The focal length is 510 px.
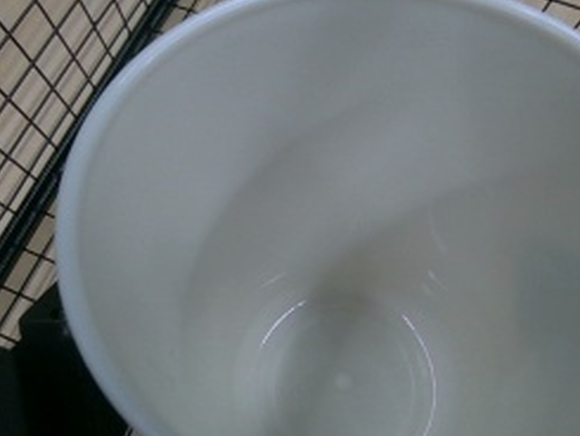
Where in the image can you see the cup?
(396, 240)

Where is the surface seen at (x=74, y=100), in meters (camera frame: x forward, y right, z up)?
(0.189, -0.079, 0.043)

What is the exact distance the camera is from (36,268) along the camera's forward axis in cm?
17.0

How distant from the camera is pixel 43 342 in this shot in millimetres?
70

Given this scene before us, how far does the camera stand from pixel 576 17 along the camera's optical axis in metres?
0.202

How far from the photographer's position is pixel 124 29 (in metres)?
0.199

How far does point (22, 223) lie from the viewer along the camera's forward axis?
0.572 feet

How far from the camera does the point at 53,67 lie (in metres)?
0.196

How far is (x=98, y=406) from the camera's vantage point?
7.7 cm

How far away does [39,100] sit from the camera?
19.2 cm

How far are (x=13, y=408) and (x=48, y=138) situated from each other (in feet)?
0.474

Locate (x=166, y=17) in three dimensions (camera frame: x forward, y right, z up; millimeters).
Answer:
(201, -48, 78)
